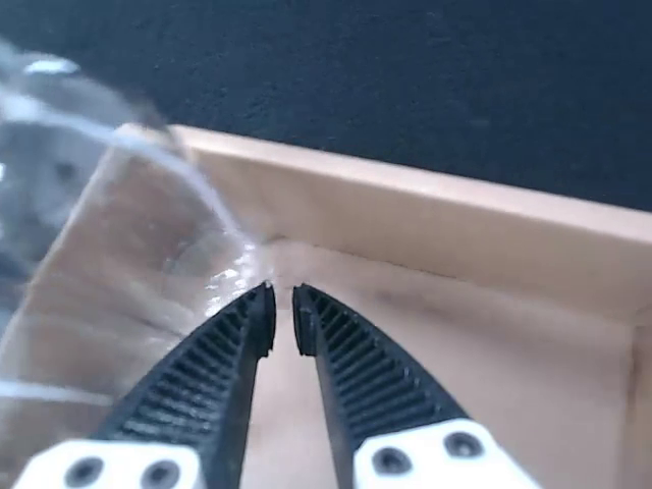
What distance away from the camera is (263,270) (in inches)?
6.29

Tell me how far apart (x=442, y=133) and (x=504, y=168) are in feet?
0.08

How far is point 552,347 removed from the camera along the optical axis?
0.13 m

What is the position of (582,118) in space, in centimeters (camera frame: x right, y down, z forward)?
(8.5, -4.3, 15.8)

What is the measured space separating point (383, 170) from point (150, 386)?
0.07m

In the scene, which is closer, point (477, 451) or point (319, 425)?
point (477, 451)

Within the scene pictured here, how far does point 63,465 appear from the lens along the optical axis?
0.07 m

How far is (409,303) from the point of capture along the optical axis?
0.482ft

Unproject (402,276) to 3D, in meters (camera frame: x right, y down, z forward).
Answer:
(0.023, 0.010, 0.151)

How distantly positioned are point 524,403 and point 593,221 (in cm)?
5.6

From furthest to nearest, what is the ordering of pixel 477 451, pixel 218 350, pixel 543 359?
pixel 543 359 > pixel 218 350 > pixel 477 451

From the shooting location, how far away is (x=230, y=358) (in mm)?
101

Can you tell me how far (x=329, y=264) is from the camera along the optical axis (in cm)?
15.8

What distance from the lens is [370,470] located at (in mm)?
73

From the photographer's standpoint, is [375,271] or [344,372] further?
[375,271]

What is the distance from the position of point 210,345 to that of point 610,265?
0.316ft

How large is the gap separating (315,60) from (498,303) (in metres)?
0.12

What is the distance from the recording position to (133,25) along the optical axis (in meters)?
0.22

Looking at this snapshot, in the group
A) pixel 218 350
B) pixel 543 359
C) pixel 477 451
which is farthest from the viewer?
pixel 543 359

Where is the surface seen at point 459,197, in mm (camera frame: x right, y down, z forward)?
(31, -12, 112)

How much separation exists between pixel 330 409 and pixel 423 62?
0.459 feet

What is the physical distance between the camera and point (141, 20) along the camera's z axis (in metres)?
0.22

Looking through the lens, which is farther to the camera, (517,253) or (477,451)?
(517,253)
